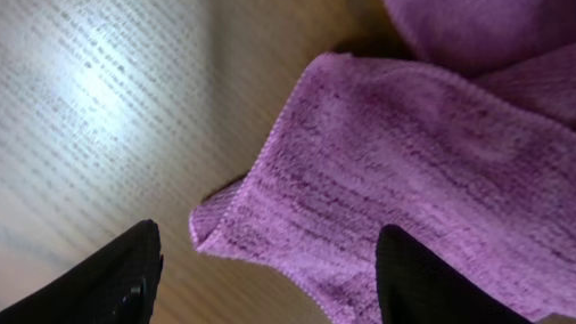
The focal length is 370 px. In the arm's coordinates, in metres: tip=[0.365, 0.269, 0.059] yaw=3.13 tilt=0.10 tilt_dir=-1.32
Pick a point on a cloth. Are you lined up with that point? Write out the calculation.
Cloth: pixel (483, 162)
Spot straight below the gripper: (270, 160)
Gap right in the picture: about 0.078 m
Gap up in the picture: about 0.005 m
Picture right, in the arm's axes = (cos(yaw), sin(yaw)) = (cos(3.13), sin(3.13)) = (-1.000, 0.012)
Picture up, in the arm's axes = (-sin(yaw), cos(yaw)) = (-0.012, -1.000)
Move = gap right * picture right + gap up * picture up = 0.078 * (-1.000, 0.012) + 0.005 * (-0.012, -1.000) = (-0.078, -0.004) m
New position = tip + move = (0.365, 0.269) + (-0.078, -0.004) = (0.287, 0.265) m
Distance to move = sqrt((-0.078)^2 + (-0.004)^2) = 0.078 m
Lined up (within 0.02 m)? 0.078 >= 0.02, so no
